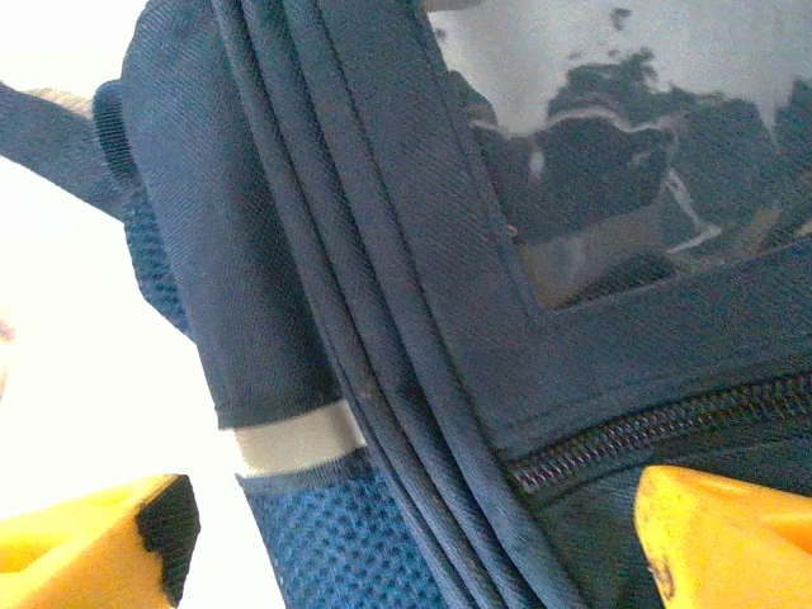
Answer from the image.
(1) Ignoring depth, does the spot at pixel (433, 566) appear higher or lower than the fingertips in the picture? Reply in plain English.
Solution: In the picture, the spot at pixel (433, 566) appears lower than the fingertips.
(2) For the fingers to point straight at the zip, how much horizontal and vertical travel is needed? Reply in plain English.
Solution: Getting the TCP in line with the zip takes 6.6 centimetres to the right and 1.9 centimetres up.
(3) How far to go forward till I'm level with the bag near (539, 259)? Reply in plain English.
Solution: Along the gripper's pointing direction, the bag lies ahead of the fingertips by 3.0 centimetres.
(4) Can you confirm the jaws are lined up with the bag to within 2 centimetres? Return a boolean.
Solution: false
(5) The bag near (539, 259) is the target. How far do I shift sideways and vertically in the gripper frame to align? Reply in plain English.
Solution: The alignment correction needed for the bag near (539, 259) in the tool frame is 2.7 centimetres to the right and 3.6 centimetres up.
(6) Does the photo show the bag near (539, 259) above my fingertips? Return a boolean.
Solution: True.
